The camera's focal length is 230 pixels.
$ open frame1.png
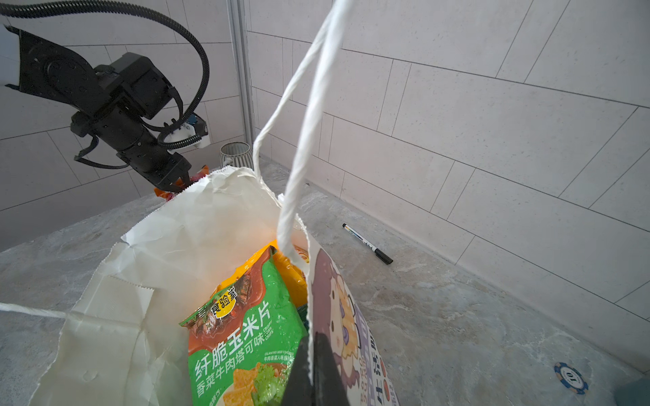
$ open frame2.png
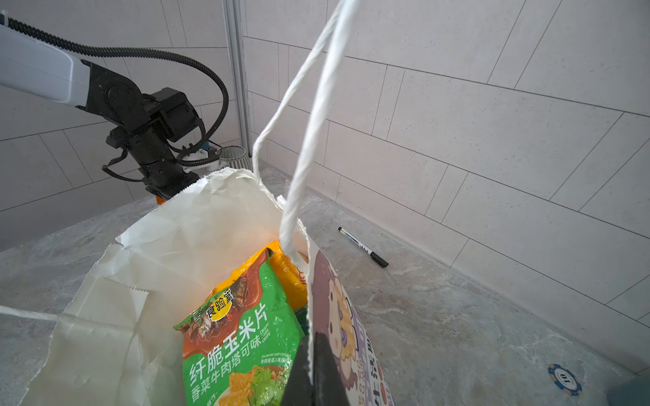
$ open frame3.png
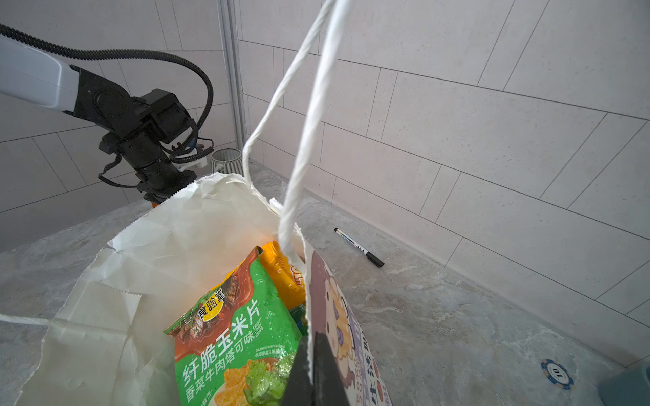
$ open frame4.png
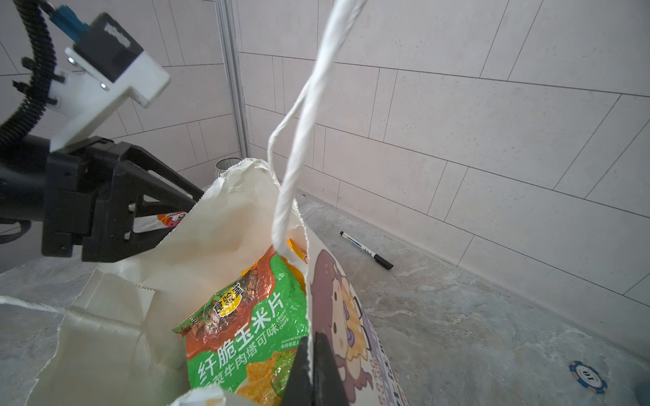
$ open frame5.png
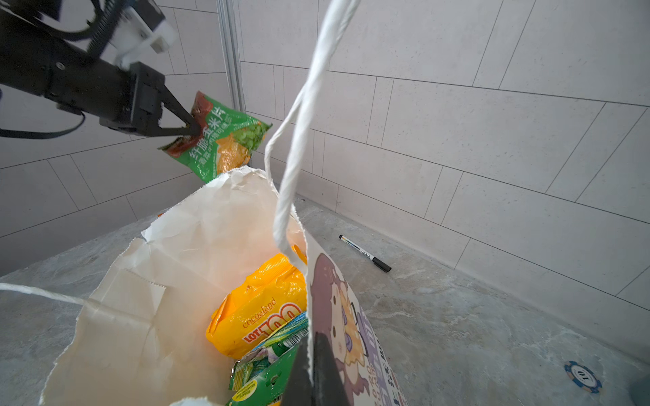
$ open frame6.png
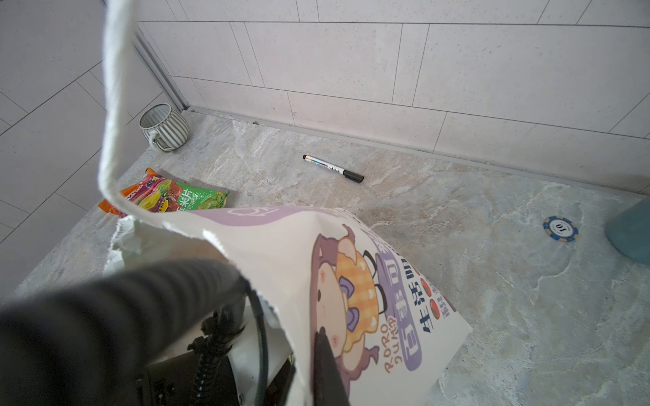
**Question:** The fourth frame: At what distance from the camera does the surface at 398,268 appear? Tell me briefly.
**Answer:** Estimated at 19.2 inches.

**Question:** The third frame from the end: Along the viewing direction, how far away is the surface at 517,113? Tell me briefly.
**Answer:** Depth: 14.1 inches.

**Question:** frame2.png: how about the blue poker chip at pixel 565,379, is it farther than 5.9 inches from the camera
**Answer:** Yes

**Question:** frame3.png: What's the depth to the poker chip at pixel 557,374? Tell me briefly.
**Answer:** About 14.5 inches from the camera.

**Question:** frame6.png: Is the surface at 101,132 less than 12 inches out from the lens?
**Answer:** No

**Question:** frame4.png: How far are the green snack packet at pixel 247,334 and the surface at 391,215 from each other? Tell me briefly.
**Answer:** Best guess: 18.6 inches.

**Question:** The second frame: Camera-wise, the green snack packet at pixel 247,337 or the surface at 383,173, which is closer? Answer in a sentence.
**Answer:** The green snack packet at pixel 247,337 is the nearer one.

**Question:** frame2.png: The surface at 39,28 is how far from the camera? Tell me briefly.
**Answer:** Estimated at 16.7 inches.

